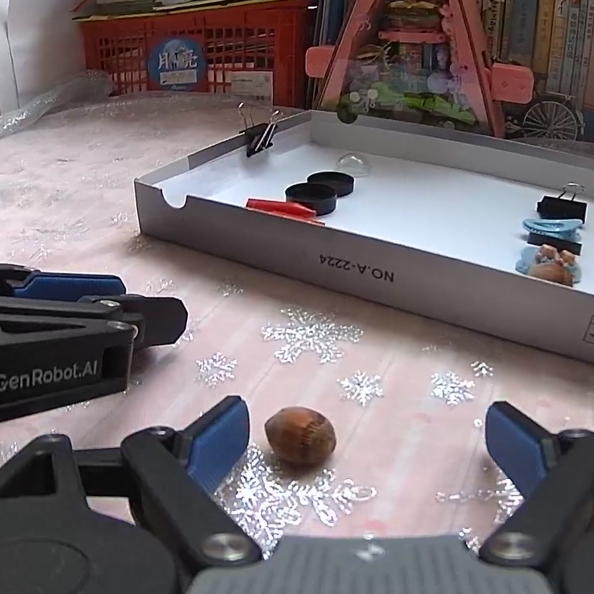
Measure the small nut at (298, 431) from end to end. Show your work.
True span ~ 2.2 cm
Edges: (288, 407), (315, 468)
Span in pixels = sqrt((315 - 288)**2 + (468 - 407)**2) = 67 px
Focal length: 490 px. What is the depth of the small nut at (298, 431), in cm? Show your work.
Depth = focal length * true span / span in pixels = 490 * 2.2 / 67 = 16.1 cm
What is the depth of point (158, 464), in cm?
7.5
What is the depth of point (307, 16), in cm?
50.7
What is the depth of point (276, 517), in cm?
13.9
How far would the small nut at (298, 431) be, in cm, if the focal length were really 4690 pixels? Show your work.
Depth = focal length * true span / span in pixels = 4690 * 2.2 / 67 = 154.0 cm
